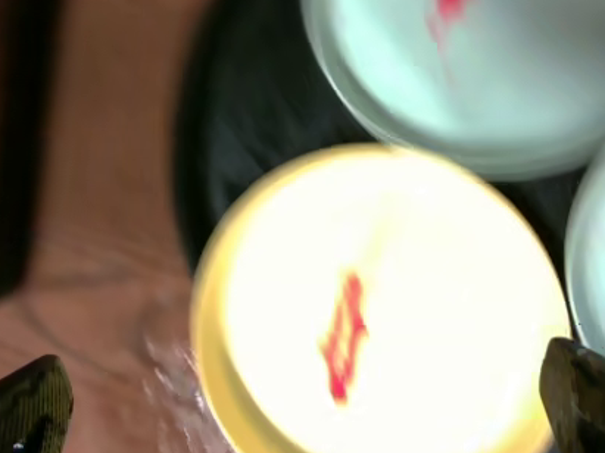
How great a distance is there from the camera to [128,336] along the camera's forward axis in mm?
322

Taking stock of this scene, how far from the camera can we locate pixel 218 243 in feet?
0.909

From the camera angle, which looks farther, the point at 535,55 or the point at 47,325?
the point at 47,325

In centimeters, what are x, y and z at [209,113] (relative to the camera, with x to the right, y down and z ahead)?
(-5.5, -6.7, 28.1)

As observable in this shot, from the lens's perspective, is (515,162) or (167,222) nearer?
(515,162)

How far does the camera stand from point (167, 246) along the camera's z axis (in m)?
0.307

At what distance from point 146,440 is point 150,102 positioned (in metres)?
0.227

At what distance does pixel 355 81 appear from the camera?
9.93 inches

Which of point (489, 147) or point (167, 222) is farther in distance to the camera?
point (167, 222)

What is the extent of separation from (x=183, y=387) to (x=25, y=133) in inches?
7.83

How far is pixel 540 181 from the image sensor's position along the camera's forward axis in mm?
236

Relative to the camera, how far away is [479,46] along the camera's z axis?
235 millimetres

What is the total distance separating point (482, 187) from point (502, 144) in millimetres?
23

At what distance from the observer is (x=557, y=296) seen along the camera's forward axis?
234 millimetres

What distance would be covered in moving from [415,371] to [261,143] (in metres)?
0.152

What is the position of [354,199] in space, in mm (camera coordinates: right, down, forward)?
(28, -15, 259)

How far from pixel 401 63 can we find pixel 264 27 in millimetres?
81

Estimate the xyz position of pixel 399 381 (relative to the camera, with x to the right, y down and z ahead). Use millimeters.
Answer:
(53, 84, 263)

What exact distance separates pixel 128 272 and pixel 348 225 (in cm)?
15.5

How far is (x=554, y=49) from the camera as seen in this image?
22.6 centimetres

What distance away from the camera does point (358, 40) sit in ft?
0.819
